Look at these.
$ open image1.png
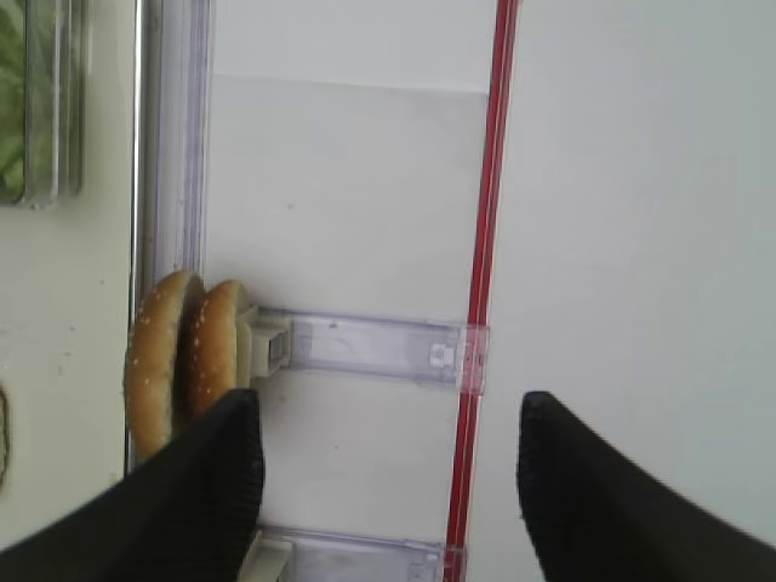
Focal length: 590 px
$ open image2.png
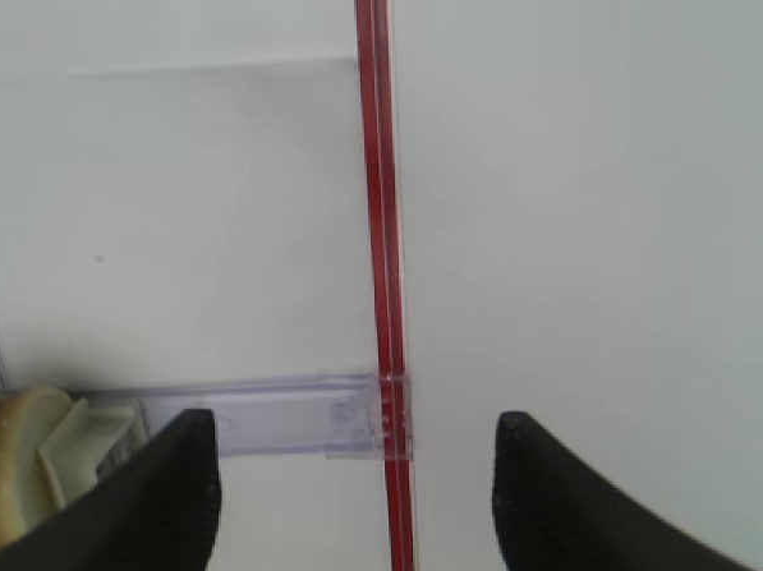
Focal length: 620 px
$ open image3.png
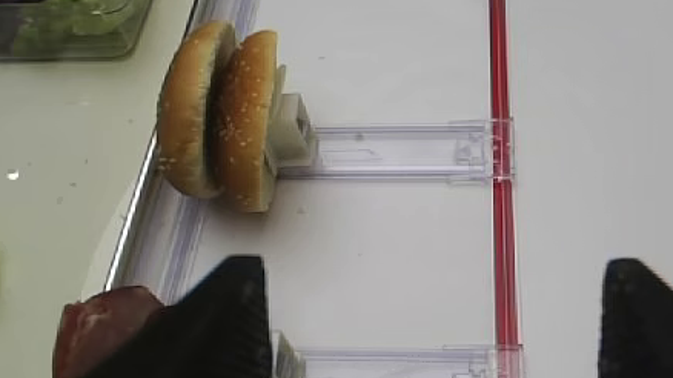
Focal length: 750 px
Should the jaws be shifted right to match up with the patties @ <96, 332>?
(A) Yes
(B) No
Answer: B
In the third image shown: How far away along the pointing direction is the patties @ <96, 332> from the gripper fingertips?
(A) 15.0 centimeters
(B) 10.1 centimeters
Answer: A
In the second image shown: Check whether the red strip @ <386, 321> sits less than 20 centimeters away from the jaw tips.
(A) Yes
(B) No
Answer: A
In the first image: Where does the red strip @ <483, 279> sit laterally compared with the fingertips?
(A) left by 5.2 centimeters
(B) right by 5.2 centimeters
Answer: B
